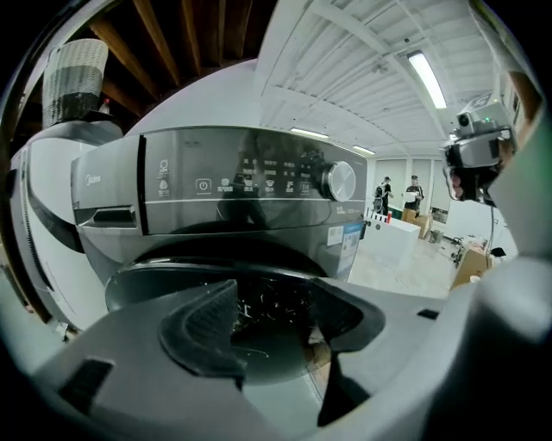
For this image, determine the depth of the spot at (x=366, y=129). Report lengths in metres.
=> Approximately 3.084 metres
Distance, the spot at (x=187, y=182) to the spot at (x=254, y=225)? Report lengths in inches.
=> Approximately 4.0 inches
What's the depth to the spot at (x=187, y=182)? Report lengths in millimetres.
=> Approximately 139 millimetres
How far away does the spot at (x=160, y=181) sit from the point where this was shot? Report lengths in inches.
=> Approximately 5.0 inches
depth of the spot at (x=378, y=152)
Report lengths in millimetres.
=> Approximately 4586 millimetres
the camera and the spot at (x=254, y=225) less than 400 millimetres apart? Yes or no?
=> Yes
